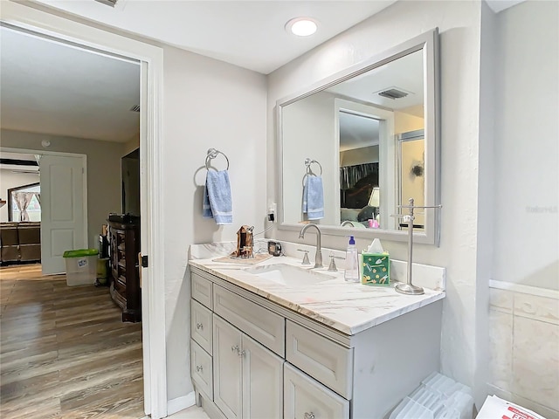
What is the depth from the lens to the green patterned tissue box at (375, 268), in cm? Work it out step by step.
Edge pixels: (375, 252), (375, 285)
Actual size across the view ≈ 14.8 cm
Size in the image = 285 - 252 = 33 px
Focal length ≈ 310 px
Depth = focal length · actual size / size in the image = 310 · 14.8 / 33 = 139.0 cm
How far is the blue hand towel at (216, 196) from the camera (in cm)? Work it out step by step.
Edge pixels: (218, 170), (217, 224)
Actual size across the view ≈ 35.5 cm
Size in the image = √((218 - 217)² + (224 - 170)²) = 54 px
Depth = focal length · actual size / size in the image = 310 · 35.5 / 54 = 203.8 cm
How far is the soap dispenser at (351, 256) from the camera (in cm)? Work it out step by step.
Edge pixels: (351, 235), (351, 282)
Actual size across the view ≈ 23.1 cm
Size in the image = 282 - 235 = 47 px
Depth = focal length · actual size / size in the image = 310 · 23.1 / 47 = 152.4 cm
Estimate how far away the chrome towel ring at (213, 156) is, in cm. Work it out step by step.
Edge pixels: (204, 162), (229, 162)
Actual size across the view ≈ 16.5 cm
Size in the image = 229 - 204 = 25 px
Depth = focal length · actual size / size in the image = 310 · 16.5 / 25 = 204.6 cm
